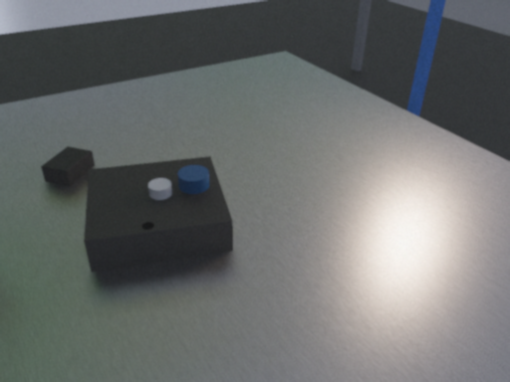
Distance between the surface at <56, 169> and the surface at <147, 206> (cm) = 24.0
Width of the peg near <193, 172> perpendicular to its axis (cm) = 4.9
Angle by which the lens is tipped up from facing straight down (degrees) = 56
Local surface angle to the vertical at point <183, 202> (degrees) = 90
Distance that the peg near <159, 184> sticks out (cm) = 1.8
